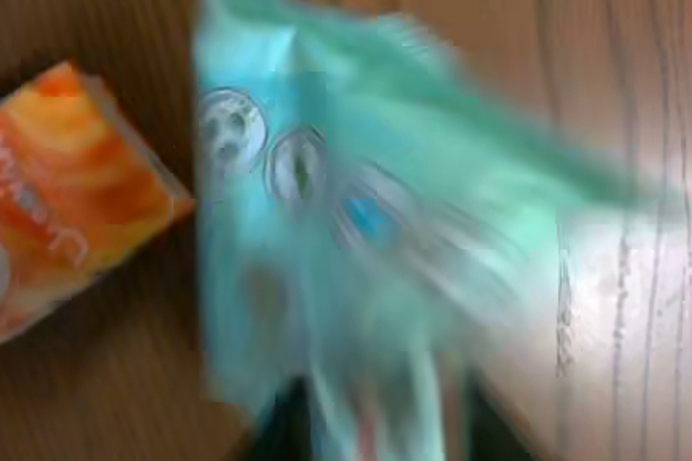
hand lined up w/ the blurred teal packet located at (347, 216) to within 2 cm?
yes
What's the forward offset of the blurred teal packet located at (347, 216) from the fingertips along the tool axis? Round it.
9 cm from the fingertips.
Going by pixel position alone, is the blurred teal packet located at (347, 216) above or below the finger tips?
The blurred teal packet located at (347, 216) appears above the finger tips in the 2D image.
